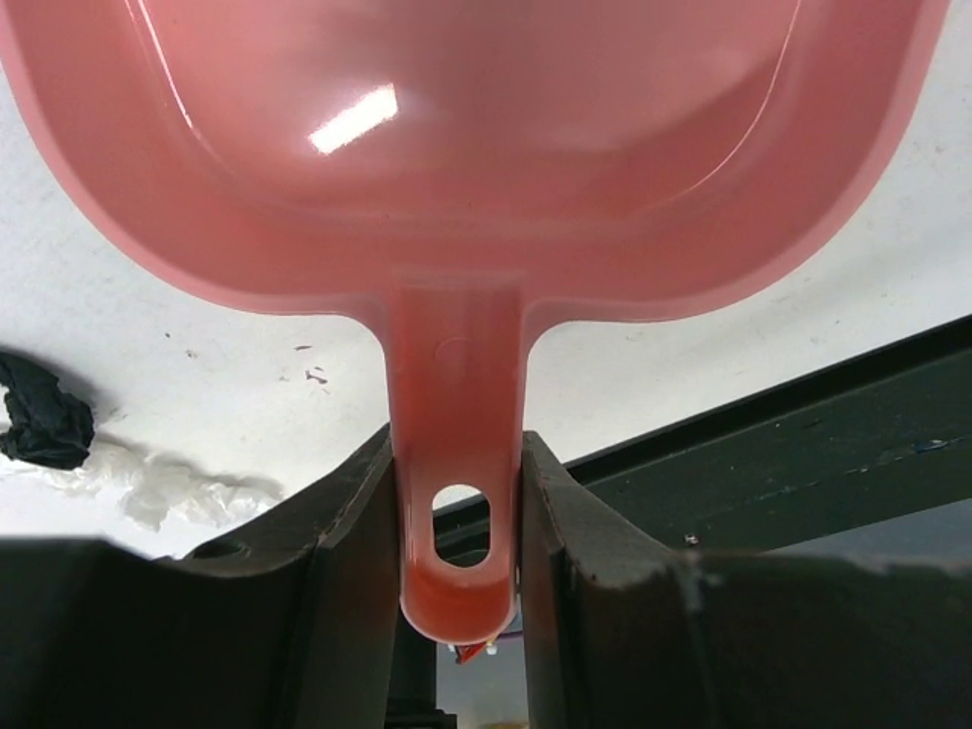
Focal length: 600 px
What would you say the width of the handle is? Something like 2.4cm.
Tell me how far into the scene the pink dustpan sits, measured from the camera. Its depth is about 12.5cm.
